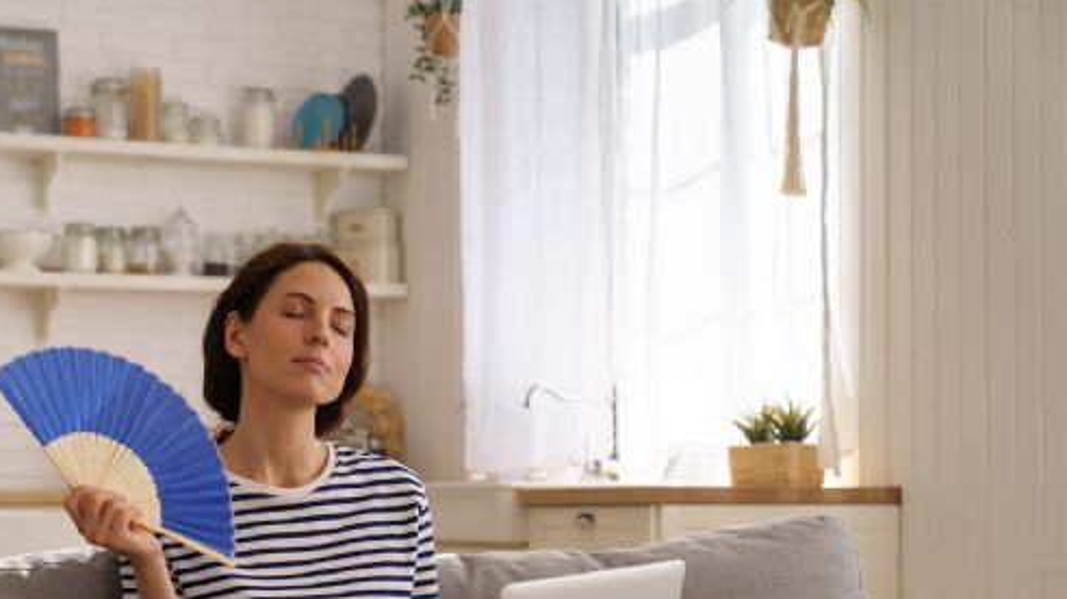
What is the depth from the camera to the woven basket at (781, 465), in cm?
422.7
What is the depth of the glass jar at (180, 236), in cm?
627.3
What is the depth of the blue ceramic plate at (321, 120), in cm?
646.9
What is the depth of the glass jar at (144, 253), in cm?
621.5
